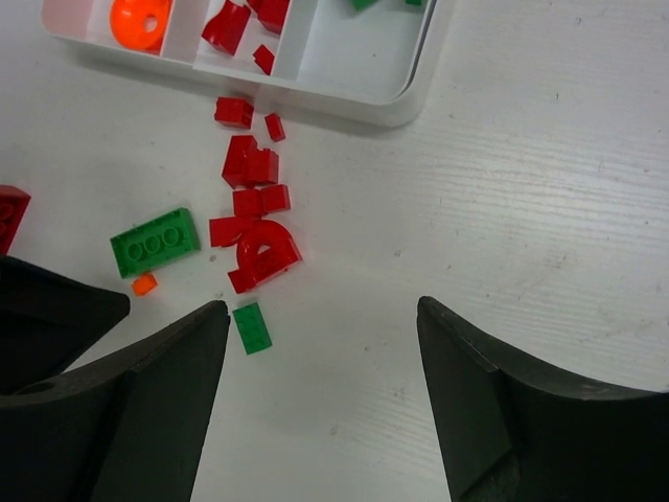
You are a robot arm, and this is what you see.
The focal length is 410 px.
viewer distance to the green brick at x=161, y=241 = 29 centimeters
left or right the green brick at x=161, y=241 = Left
